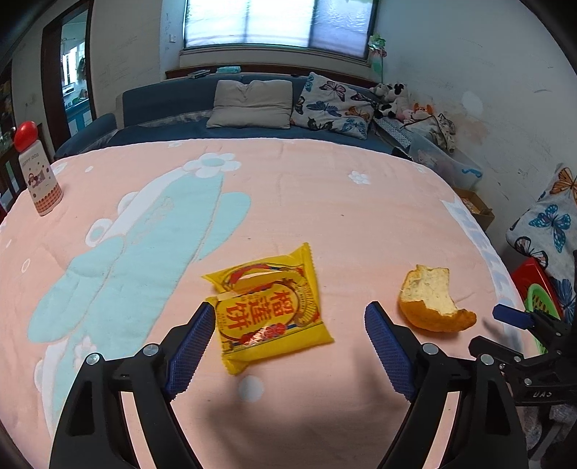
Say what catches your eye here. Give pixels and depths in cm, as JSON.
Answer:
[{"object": "yellow snack packet", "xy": [269, 307], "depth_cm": 15.8}, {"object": "pink blanket", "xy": [325, 202], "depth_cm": 31.0}]

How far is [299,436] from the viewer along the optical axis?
4.45 inches

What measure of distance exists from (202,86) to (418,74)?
66.96 inches

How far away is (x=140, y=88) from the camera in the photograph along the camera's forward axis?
1.239 metres

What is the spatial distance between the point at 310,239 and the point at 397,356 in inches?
7.40

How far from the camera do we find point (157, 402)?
0.142 feet

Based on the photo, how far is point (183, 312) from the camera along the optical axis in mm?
177

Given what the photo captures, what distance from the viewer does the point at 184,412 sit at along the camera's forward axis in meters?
0.115

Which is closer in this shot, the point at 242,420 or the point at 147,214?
the point at 242,420

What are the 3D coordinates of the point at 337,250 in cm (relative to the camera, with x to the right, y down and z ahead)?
(5.5, 1.8, 24.7)

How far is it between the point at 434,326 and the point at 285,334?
0.134m

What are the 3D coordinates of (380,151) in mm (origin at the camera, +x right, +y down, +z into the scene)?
(607, -553, 1321)

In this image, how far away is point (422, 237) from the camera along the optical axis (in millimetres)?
284

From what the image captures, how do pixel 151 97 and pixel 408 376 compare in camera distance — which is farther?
pixel 151 97

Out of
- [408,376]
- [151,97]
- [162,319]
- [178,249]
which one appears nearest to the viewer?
[408,376]

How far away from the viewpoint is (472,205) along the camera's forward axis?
917 mm

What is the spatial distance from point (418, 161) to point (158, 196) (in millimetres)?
1294

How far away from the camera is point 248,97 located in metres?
1.395
